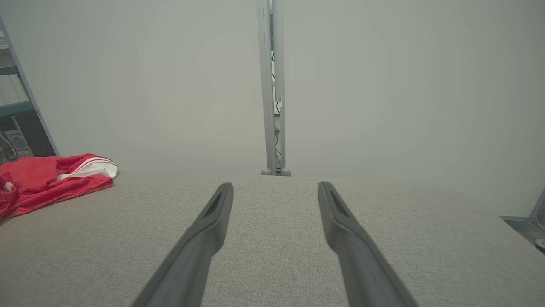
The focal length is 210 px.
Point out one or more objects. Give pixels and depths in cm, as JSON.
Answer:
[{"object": "garment", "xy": [47, 179], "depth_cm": 39.9}]

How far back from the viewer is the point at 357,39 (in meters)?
0.596

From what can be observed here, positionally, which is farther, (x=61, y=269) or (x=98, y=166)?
(x=98, y=166)

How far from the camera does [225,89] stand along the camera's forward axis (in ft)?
2.322

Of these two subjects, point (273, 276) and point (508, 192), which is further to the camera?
point (508, 192)

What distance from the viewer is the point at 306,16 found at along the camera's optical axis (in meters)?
0.595

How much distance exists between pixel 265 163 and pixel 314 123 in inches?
9.13

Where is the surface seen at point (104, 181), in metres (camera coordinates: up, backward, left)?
(-0.060, -0.428, 0.348)

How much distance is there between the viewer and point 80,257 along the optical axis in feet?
0.842

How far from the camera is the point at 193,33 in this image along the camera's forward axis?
655 millimetres

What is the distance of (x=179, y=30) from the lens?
657 mm

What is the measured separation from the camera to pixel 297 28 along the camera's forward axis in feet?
2.002

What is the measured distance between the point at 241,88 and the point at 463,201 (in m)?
0.632

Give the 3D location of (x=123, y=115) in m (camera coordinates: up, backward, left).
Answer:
(0.143, -0.797, 0.570)

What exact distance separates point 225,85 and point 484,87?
78.0cm

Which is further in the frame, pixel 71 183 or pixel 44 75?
pixel 44 75

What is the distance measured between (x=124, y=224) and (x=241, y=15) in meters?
0.612

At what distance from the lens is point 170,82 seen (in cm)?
72.5
